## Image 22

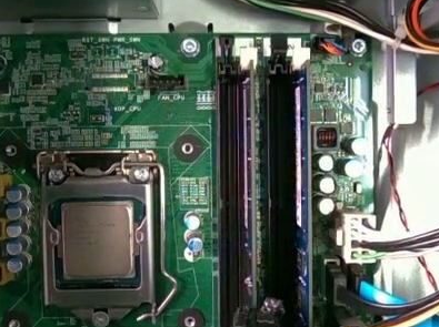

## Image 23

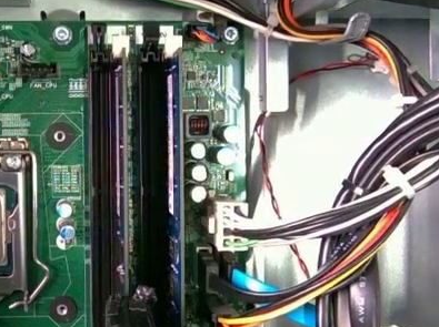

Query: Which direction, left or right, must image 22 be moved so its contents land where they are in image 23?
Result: left
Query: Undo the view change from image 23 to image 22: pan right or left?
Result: right
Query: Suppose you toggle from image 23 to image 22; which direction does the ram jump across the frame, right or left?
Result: right
